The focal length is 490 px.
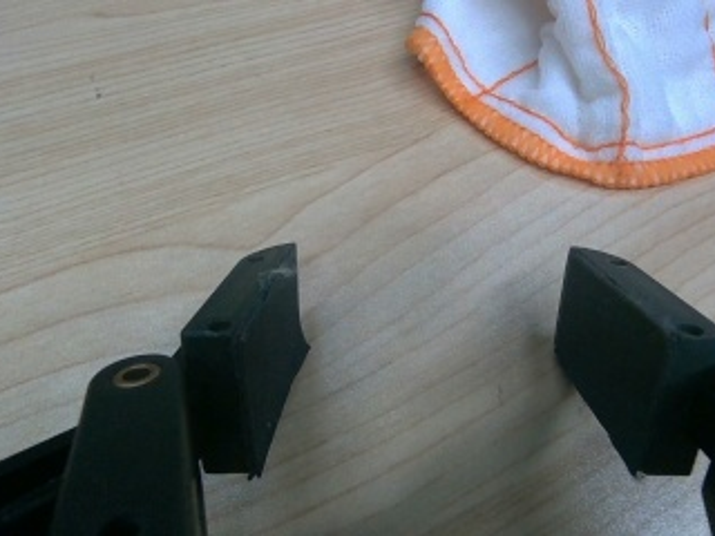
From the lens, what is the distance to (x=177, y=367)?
67mm

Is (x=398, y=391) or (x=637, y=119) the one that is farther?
(x=637, y=119)

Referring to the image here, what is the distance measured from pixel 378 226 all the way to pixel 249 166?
0.133ft

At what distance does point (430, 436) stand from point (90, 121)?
128 millimetres

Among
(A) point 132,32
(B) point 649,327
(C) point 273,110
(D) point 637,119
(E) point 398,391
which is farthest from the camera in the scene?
(A) point 132,32

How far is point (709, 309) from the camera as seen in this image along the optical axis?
4.21 inches

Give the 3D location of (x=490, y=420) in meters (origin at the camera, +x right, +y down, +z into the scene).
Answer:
(0.027, 0.032, 0.098)

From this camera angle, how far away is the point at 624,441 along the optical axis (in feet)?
0.23

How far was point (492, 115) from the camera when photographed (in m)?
0.14

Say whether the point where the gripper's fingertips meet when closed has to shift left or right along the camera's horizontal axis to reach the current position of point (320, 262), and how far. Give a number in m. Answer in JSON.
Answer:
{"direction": "left", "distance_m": 0.025}

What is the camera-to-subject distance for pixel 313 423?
0.328ft

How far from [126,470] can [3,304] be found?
88 mm

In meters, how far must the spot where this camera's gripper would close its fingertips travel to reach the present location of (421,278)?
0.006

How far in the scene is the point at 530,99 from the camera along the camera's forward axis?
134 millimetres

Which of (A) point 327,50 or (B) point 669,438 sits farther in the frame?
(A) point 327,50

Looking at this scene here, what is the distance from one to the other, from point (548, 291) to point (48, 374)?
11.3 centimetres

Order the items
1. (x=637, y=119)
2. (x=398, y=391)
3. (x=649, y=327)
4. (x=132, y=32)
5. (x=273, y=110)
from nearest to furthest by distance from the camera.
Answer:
(x=649, y=327) < (x=398, y=391) < (x=637, y=119) < (x=273, y=110) < (x=132, y=32)

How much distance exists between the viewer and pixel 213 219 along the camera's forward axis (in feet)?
0.41

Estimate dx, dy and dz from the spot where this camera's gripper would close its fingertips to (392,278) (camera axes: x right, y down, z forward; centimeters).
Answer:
(-0.8, -0.5, 0.2)

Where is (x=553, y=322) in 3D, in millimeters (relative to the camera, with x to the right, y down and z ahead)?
(45, 12, 108)

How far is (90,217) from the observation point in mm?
128

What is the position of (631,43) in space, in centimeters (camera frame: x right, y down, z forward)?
(7.3, -6.0, 12.4)

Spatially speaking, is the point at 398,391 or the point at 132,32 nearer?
the point at 398,391

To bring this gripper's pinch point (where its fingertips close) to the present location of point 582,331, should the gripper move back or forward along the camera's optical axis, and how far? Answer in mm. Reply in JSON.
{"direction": "back", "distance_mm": 31}

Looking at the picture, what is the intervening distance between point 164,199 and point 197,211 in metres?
0.01

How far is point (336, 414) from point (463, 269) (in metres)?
0.04

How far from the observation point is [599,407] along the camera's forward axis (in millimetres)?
78
